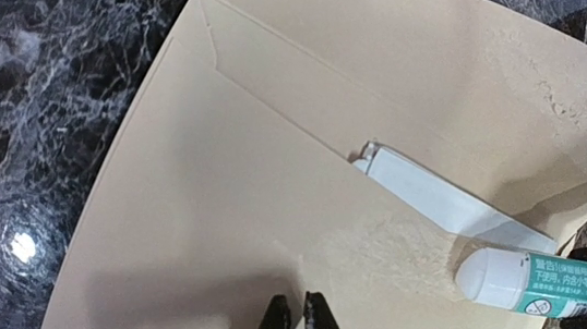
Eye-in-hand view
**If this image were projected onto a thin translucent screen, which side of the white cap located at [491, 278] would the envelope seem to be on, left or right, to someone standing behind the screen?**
Right.

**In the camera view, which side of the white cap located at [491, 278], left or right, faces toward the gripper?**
Left.

